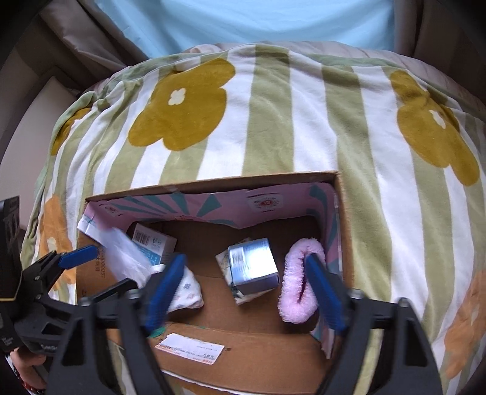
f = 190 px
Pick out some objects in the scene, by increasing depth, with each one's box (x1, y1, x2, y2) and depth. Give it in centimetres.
1. cardboard box: [77, 172, 353, 394]; 13.4 cm
2. pink fuzzy headband: [278, 239, 325, 324]; 14.6 cm
3. cardboard box: [132, 224, 177, 266]; 22.5 cm

